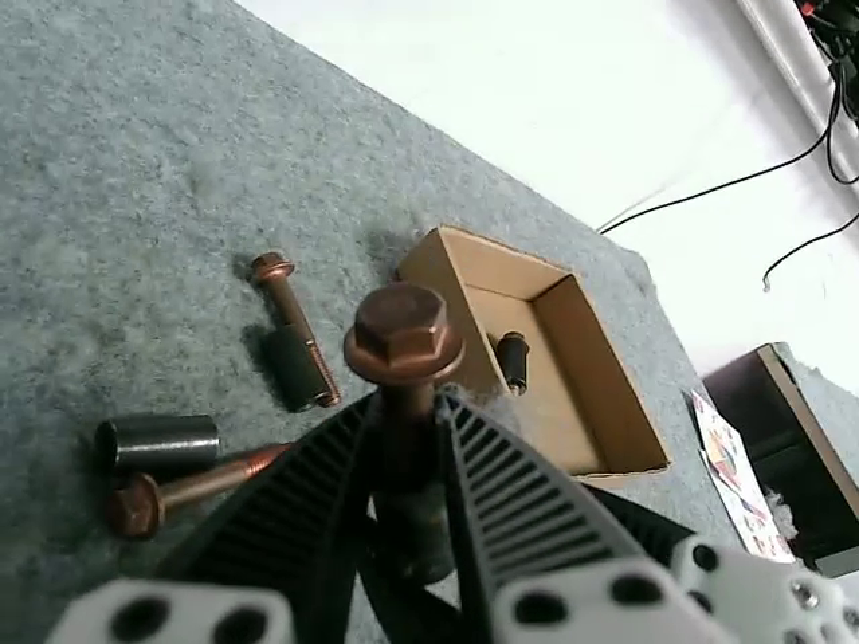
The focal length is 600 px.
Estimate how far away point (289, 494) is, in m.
0.098
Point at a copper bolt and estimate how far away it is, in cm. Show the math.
Location: (270, 267)
Opposite edges: (265, 254), (339, 401)
Size in pixels = √((339 − 265)² + (401 − 254)²) = 165 px
Actual size ≈ 6.7 cm
Distance = focal length × actual size ÷ size in pixels = 600 × 6.7 ÷ 165 = 24.4 cm
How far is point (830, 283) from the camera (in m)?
1.004
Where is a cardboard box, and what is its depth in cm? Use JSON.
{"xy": [595, 421], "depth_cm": 43.8}
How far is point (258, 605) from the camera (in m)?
0.072
